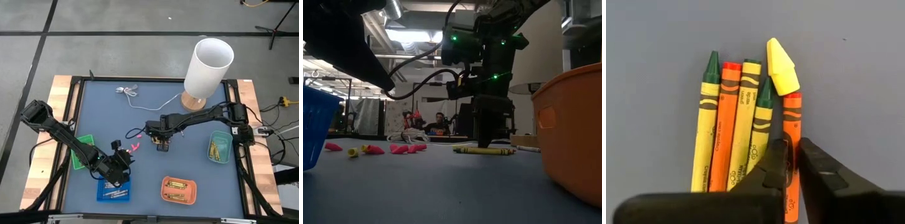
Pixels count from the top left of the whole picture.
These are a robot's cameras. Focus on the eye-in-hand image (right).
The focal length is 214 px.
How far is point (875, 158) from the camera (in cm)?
11.7
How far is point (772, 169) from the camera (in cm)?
7.3
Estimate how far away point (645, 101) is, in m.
0.096
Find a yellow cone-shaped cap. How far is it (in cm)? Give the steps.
Pixel: (781, 65)
Opposite edges: (767, 41), (792, 91)
Span in pixels = √((792 - 767)² + (91 - 41)²) = 56 px
Real span ≈ 2.5 cm
Distance = focal length · real span / span in pixels = 214 · 2.5 / 56 = 9.6 cm
